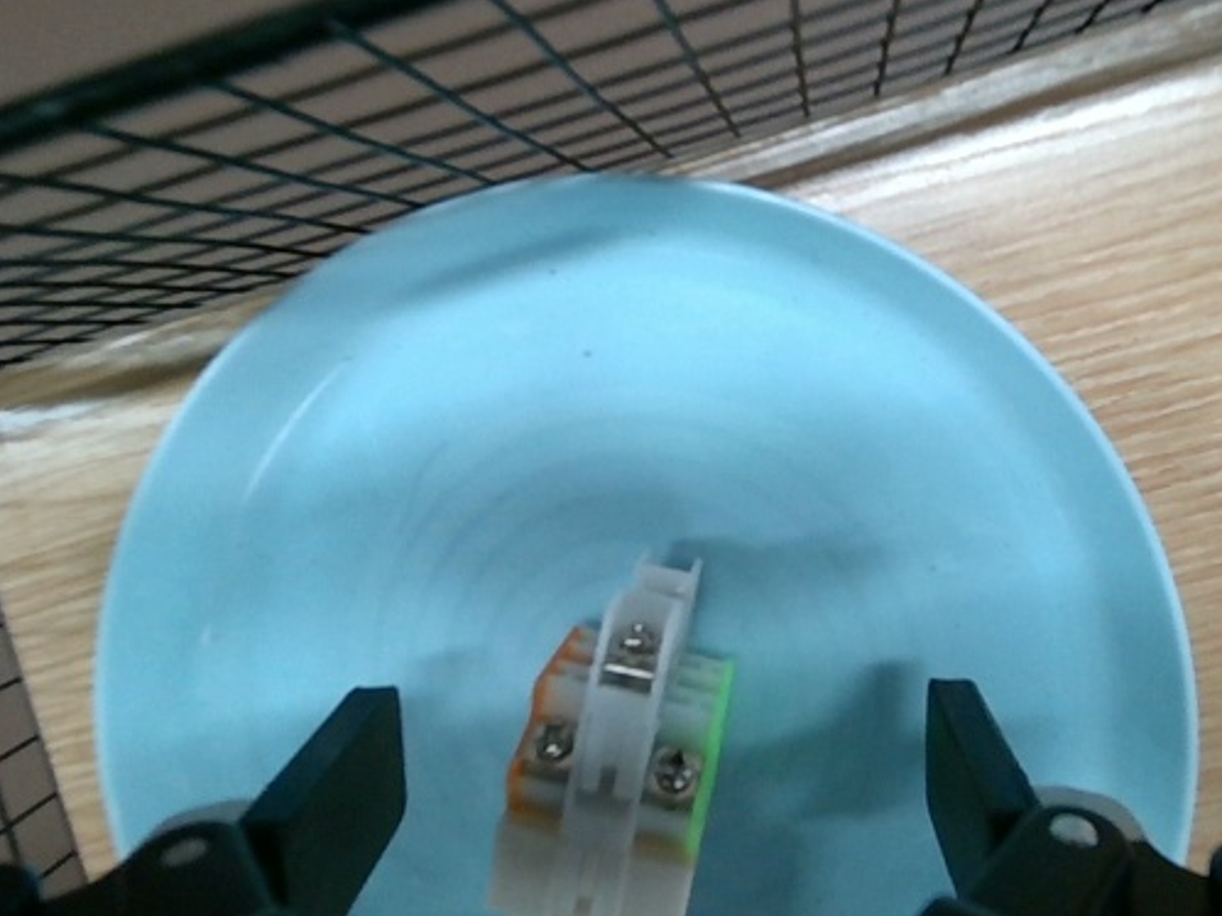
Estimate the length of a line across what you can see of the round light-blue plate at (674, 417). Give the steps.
Real size ~ 18.3 cm
Edge pixels: (116, 552), (1162, 552)
Size in pixels = 1162 - 116 = 1046 px
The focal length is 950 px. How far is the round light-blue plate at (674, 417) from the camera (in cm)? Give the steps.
Distance from the camera = focal length * real size / size in pixels = 950 * 18.3 / 1046 = 16.6 cm
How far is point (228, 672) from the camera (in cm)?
18.1
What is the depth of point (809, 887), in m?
0.184
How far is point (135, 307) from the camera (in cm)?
20.8
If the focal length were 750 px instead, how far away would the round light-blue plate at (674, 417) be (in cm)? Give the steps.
Distance from the camera = focal length * real size / size in pixels = 750 * 18.3 / 1046 = 13.1 cm
